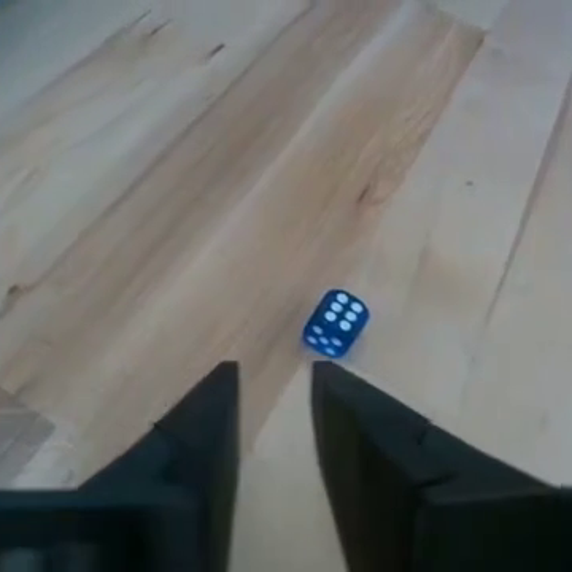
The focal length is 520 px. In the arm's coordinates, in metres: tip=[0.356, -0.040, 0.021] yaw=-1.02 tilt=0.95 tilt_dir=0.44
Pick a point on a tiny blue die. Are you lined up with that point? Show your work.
Tiny blue die: pixel (337, 323)
Going straight down, the gripper lands at: (256, 428)
Offset right in the image ≈ 0.021 m
Offset up in the image ≈ 0.026 m
Image right, in the arm's axes = (cos(yaw), sin(yaw)) = (cos(-1.02), sin(-1.02)) = (0.523, -0.852)
Image up, in the arm's axes = (-sin(yaw), cos(yaw)) = (0.852, 0.523)
Move = offset right × image right + offset up × image up = 0.021 × (0.523, -0.852) + 0.026 × (0.852, 0.523) = (0.033, -0.004) m
New position = tip + move = (0.356, -0.040) + (0.033, -0.004) = (0.389, -0.044) m
Distance to move = √(0.033² + (-0.004)²) = 0.033 m
Lined up (within 0.02 m)? 0.033 ≥ 0.02, so no
